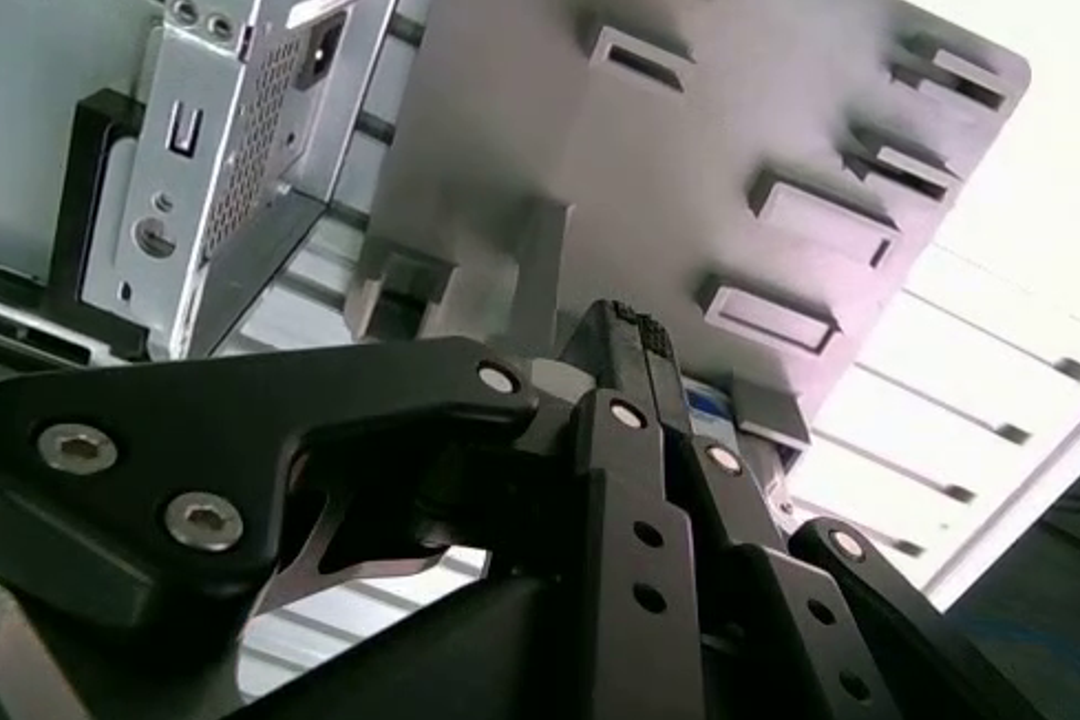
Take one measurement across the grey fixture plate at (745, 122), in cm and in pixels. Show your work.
Actual size ≈ 21.6 cm
Opposite edges: (416, 63), (931, 235)
Apparent size = √((931 − 416)² + (235 − 63)²) = 543 px
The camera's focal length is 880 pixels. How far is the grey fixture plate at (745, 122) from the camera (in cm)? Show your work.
Depth = focal length × actual size ÷ apparent size = 880 × 21.6 ÷ 543 = 35.0 cm
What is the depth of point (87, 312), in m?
0.21
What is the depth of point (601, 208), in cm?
35.6
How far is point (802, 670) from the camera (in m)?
0.09
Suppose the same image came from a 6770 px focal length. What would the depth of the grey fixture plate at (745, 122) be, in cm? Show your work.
Depth = focal length × actual size ÷ apparent size = 6770 × 21.6 ÷ 543 = 269.3 cm
